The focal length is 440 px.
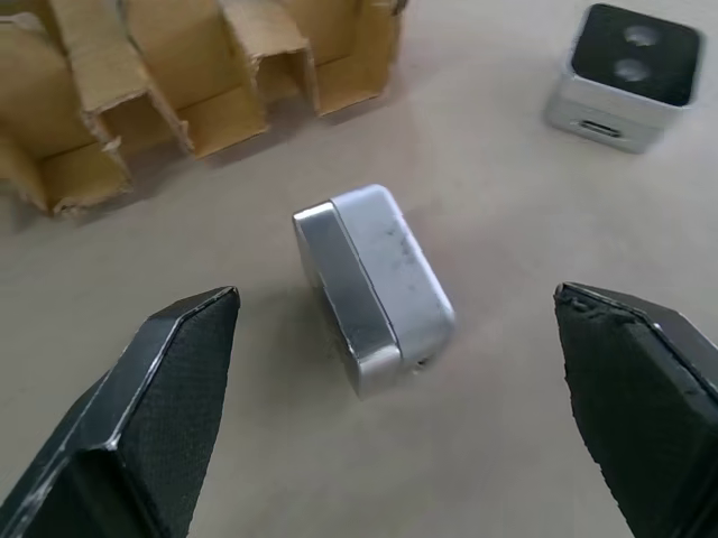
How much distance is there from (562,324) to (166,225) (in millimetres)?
115

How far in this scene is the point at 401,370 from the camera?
0.10m

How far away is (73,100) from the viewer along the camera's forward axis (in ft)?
0.42

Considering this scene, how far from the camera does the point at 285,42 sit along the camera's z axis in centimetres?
12.9

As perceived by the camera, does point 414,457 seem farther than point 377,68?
No

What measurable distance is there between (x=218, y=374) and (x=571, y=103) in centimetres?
14.2

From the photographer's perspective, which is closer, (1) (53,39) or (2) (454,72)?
(1) (53,39)

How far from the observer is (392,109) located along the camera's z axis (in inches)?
6.30

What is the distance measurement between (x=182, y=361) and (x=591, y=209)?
0.13 m

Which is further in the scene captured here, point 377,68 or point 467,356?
point 377,68

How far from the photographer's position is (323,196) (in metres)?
0.14

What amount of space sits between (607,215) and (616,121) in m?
0.03

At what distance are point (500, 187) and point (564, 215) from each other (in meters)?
0.02

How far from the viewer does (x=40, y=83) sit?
0.12 metres

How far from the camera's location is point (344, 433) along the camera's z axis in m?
0.11

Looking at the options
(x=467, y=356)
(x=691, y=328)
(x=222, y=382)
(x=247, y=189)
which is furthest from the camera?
(x=247, y=189)

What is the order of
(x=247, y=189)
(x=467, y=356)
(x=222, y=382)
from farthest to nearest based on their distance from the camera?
1. (x=247, y=189)
2. (x=467, y=356)
3. (x=222, y=382)

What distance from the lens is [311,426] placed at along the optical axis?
0.11m

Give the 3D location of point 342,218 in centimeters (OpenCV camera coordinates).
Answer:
(-0.3, -1.2, 11.0)

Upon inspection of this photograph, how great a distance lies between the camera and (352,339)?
0.318 feet

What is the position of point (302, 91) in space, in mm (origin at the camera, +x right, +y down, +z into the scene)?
(-18, -61, 152)

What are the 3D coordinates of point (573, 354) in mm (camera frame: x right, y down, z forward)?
(45, 18, 90)
